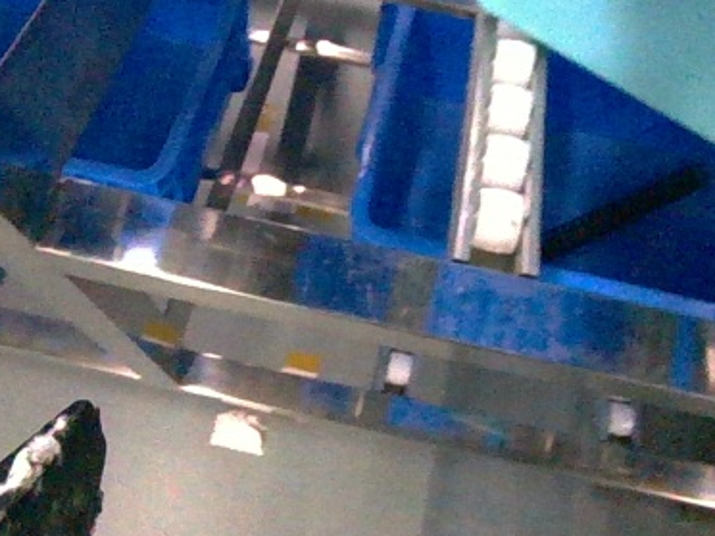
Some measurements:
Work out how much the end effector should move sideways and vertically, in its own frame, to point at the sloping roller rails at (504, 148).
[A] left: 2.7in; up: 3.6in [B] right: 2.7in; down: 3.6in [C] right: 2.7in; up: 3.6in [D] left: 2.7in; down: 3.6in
B
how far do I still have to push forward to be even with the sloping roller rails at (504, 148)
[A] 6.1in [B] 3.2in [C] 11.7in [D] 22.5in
C
